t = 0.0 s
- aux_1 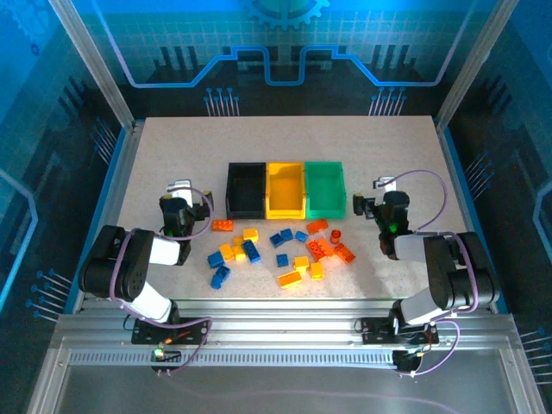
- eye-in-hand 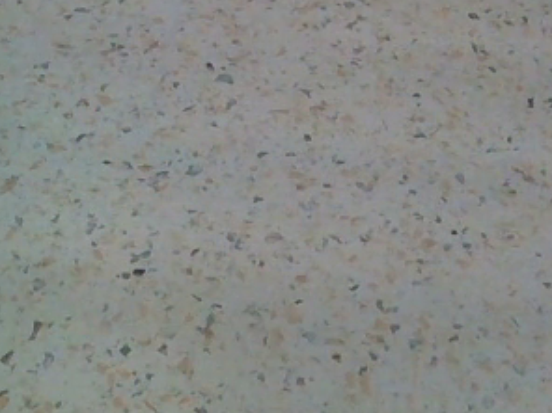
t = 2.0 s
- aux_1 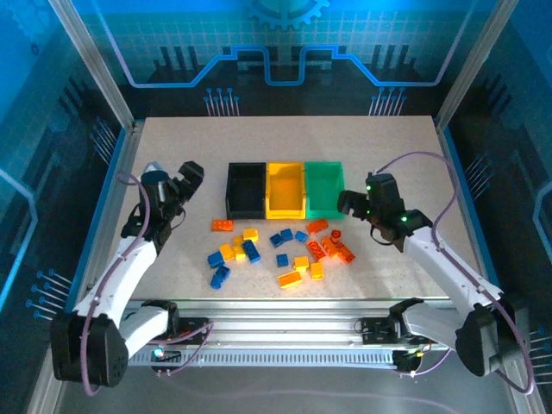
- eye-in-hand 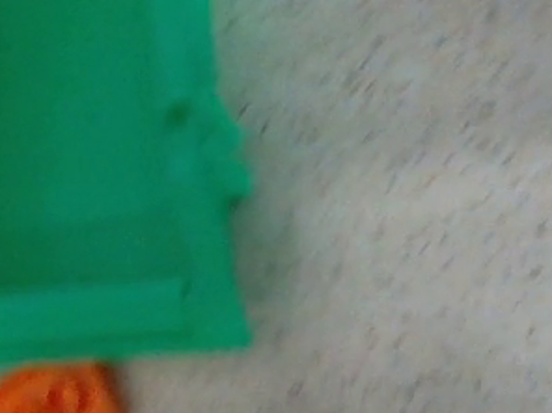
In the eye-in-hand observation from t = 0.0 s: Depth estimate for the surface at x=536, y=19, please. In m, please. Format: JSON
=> {"value_m": 0.251}
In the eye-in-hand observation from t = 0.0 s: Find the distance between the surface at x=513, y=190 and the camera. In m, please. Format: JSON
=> {"value_m": 0.210}
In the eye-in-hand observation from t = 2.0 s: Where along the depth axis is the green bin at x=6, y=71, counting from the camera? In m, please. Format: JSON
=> {"value_m": 0.281}
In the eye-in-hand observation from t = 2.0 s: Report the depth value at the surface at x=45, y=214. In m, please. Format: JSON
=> {"value_m": 0.265}
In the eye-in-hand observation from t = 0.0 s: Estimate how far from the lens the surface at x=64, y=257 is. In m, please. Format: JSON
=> {"value_m": 0.183}
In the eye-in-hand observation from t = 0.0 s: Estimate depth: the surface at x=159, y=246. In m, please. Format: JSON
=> {"value_m": 0.187}
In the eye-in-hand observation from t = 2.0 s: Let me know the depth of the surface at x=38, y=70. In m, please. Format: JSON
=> {"value_m": 0.279}
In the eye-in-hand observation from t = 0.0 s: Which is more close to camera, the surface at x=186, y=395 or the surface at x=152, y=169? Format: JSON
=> {"value": "surface at x=186, y=395"}
